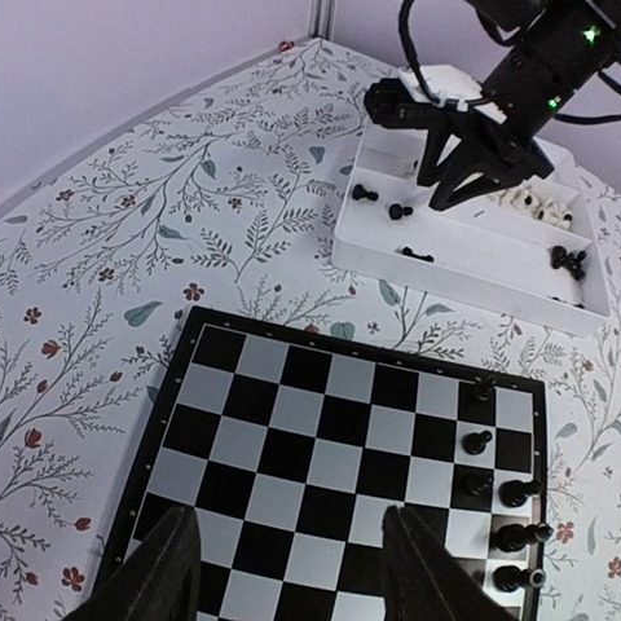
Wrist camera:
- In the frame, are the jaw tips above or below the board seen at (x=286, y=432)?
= below
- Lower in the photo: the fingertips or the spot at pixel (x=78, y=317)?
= the fingertips
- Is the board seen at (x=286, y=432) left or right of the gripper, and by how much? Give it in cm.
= 0.3 left
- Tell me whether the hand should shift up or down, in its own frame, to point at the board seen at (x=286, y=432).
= down
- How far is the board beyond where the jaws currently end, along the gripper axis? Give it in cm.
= 15.2
